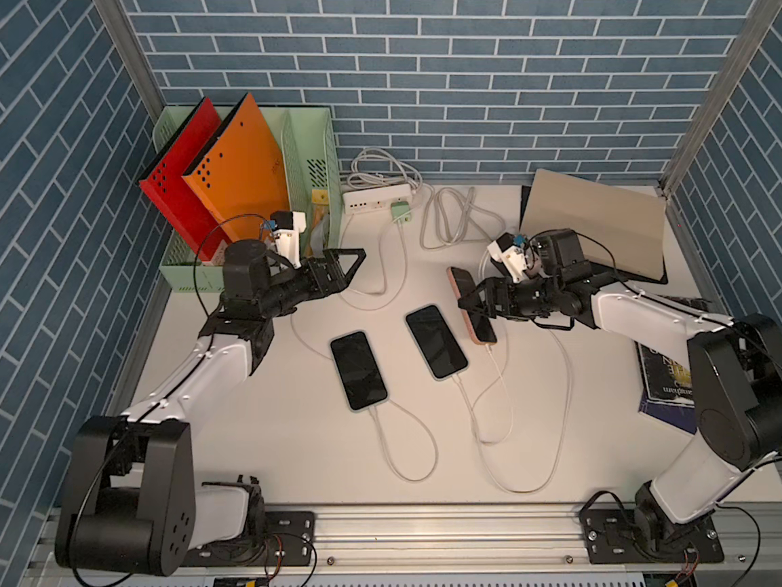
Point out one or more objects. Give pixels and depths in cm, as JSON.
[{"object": "middle phone green case", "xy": [426, 324], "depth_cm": 99.8}, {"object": "aluminium front rail", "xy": [754, 535], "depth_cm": 67.8}, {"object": "orange file folder", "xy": [238, 183], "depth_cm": 98.9}, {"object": "white power strip", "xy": [374, 203], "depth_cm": 114.8}, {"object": "red file folder", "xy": [165, 180], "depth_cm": 84.4}, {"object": "green plastic file basket", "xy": [305, 139], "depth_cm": 104.0}]
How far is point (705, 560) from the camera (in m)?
0.732
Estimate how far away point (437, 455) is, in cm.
83.2
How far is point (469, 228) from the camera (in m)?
1.152
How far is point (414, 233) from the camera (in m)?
1.135
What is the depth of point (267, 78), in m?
1.050
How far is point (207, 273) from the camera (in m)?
0.986
